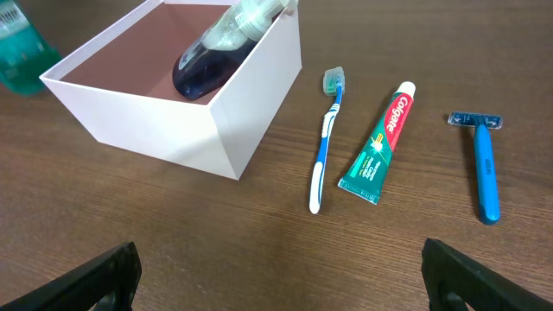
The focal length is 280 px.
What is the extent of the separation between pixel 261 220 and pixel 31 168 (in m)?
0.29

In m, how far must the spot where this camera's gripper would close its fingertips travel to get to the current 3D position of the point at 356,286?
0.13

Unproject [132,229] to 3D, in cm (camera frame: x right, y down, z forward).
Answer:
(-12.7, 6.7, 25.0)

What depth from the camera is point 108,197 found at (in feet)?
0.91

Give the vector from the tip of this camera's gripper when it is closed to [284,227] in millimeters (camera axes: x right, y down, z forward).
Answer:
(9, 25, 135)

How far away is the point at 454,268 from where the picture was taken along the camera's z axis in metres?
0.08

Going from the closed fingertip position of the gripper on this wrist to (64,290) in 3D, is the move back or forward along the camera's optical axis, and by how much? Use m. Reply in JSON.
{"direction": "back", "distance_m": 0.031}

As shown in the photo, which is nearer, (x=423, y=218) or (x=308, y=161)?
(x=423, y=218)

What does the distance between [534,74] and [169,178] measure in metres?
0.41

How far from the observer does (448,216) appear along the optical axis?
21.6cm

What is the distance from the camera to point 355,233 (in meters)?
0.22

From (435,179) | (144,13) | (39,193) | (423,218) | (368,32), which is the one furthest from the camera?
(368,32)

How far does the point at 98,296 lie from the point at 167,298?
0.500ft

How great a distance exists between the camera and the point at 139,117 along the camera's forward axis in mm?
248

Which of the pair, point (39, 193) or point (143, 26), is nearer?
point (39, 193)

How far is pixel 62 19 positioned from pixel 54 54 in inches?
13.38

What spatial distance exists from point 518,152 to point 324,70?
0.22 m

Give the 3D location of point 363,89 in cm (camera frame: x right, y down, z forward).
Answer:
(10.4, -7.6, 32.6)

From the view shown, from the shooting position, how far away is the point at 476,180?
23.2cm

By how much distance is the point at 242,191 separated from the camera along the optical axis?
259 millimetres

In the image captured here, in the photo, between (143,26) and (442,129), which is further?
(143,26)

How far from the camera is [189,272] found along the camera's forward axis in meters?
0.22

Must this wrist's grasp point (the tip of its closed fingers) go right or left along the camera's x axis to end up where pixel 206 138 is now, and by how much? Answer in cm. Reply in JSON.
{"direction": "left", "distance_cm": 5.6}

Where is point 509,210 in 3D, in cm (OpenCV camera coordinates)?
(17.9, 4.3, 21.2)

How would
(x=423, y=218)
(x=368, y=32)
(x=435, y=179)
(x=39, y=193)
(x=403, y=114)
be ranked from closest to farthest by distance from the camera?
(x=423, y=218)
(x=435, y=179)
(x=403, y=114)
(x=39, y=193)
(x=368, y=32)

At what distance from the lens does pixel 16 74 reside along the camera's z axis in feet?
1.25

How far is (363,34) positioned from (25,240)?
0.47 metres
